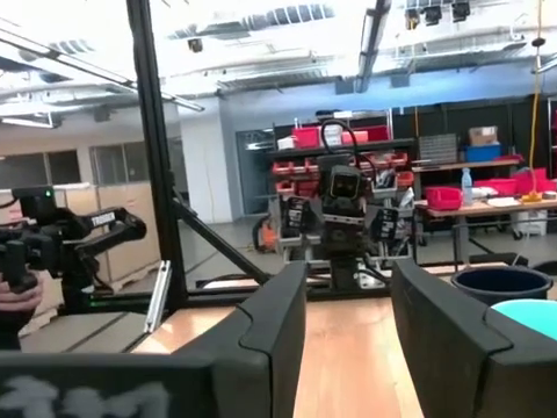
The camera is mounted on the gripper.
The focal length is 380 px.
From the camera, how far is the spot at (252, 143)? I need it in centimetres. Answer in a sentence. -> The spot at (252, 143) is at a depth of 524 cm.
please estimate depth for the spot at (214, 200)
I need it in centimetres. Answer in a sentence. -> From the lens, the spot at (214, 200) is about 542 cm away.
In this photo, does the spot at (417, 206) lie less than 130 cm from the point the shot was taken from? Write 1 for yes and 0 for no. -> 0
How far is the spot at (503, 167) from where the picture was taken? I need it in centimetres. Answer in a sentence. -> From the lens, the spot at (503, 167) is about 360 cm away.
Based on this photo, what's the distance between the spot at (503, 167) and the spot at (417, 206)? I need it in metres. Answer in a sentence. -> distance from the spot at (503, 167) to the spot at (417, 206) is roughly 1.93 m
